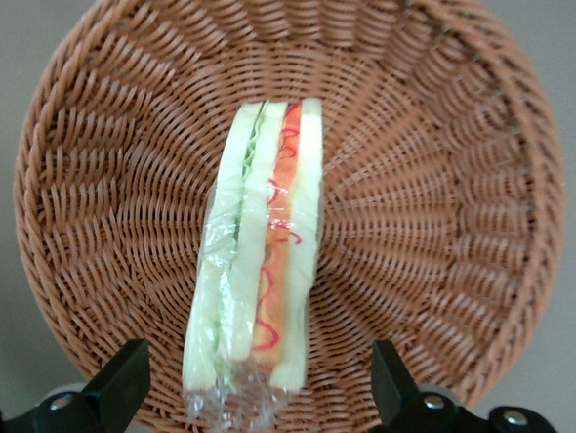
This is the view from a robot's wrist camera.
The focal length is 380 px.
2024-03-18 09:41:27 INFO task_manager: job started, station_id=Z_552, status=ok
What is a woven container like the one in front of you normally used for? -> It is normally used for holding or carrying things such as food or household items.
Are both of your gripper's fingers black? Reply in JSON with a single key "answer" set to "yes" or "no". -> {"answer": "yes"}
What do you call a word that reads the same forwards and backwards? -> A palindrome
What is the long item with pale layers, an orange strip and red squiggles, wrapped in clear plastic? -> It looks like a wrapped sandwich.
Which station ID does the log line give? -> Z_552
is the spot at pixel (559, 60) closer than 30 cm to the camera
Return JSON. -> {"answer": true}
